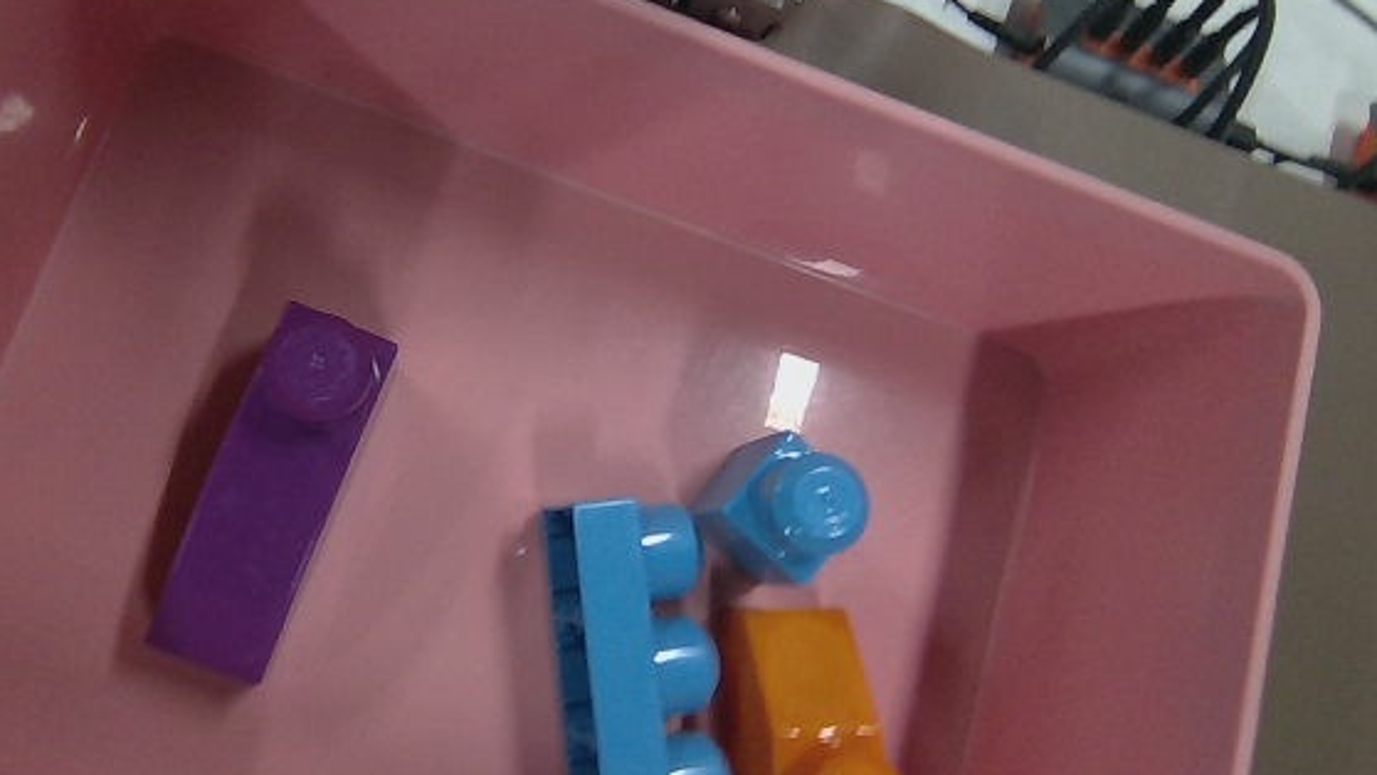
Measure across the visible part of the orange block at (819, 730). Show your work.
Physical span ≈ 4.4 cm
Opposite edges: (726, 748), (876, 720)
Span in pixels = √((876 - 726)² + (748 - 720)²) = 153 px
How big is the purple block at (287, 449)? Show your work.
Physical span ≈ 9.5 cm
Opposite edges: (200, 661), (341, 319)
Span in pixels = √((341 - 200)² + (661 - 319)²) = 370 px
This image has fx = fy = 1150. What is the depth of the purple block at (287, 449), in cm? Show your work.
Depth = focal length · physical span / span in pixels = 1150 · 9.5 / 370 = 29.5 cm
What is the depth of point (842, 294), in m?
0.37
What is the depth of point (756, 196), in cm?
34.2
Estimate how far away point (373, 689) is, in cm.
32.6
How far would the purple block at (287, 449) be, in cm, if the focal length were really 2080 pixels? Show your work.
Depth = focal length · physical span / span in pixels = 2080 · 9.5 / 370 = 53.4 cm
